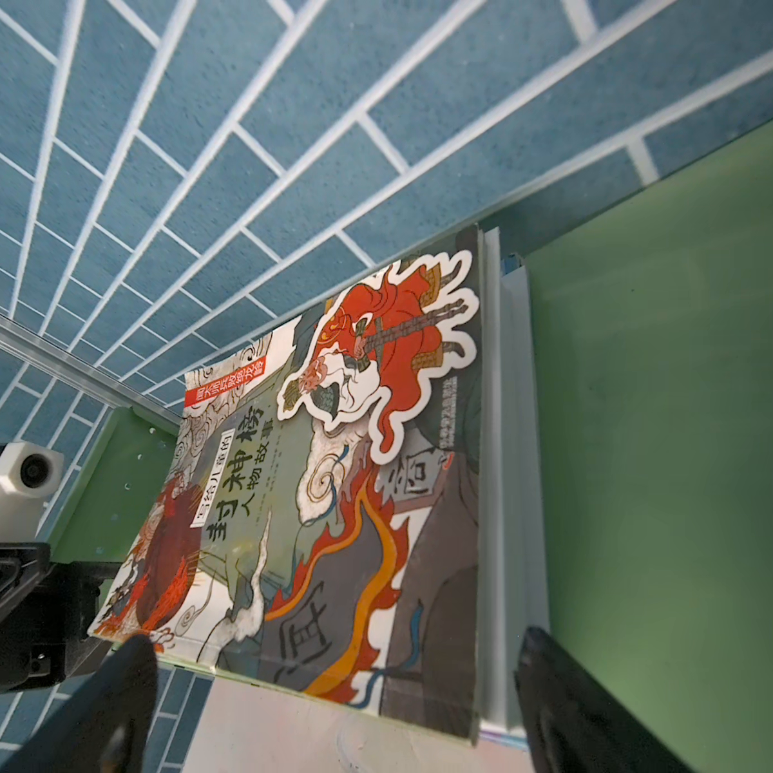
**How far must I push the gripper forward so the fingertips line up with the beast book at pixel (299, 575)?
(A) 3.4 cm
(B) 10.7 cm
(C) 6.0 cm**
(C)

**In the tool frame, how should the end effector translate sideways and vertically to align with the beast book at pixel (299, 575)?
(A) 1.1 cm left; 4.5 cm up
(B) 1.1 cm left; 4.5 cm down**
(B)

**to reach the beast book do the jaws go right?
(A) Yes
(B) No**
(B)

